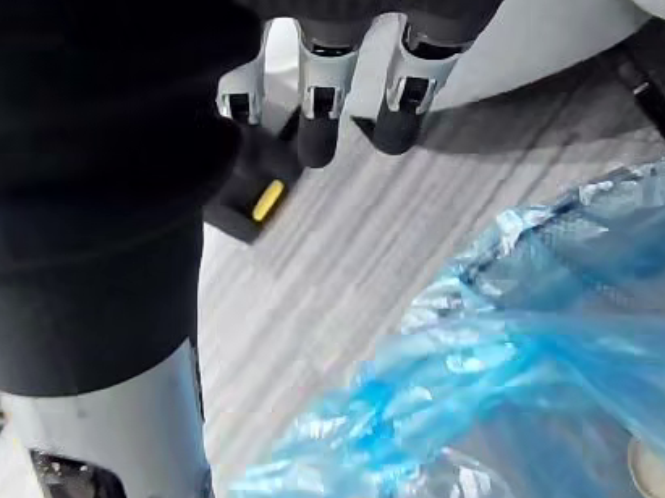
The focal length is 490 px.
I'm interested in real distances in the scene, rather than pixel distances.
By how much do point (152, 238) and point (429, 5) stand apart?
0.167ft

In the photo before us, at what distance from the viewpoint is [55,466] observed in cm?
5.7

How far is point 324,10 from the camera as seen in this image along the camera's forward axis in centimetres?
7.1

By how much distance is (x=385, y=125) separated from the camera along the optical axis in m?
0.18

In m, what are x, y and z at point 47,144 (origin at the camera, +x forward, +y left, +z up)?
(0.043, 0.027, 0.010)

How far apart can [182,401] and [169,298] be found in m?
0.02

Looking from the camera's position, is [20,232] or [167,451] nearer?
[20,232]

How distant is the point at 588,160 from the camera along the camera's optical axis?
62.5 centimetres

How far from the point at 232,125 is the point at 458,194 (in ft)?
2.46

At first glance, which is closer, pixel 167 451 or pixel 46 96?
pixel 46 96

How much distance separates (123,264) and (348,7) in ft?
0.16

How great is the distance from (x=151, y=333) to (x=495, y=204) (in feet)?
2.29

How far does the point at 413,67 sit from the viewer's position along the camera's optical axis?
0.13 m

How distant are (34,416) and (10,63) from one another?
0.127 feet

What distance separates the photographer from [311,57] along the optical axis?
5.06 inches

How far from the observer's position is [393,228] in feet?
2.84

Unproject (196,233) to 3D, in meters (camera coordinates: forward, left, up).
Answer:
(0.059, 0.017, 0.002)

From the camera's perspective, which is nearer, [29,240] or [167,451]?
[29,240]

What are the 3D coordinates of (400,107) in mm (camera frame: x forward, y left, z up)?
(158, -21, 44)

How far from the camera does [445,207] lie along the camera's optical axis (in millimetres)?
791

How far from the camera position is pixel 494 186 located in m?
0.73
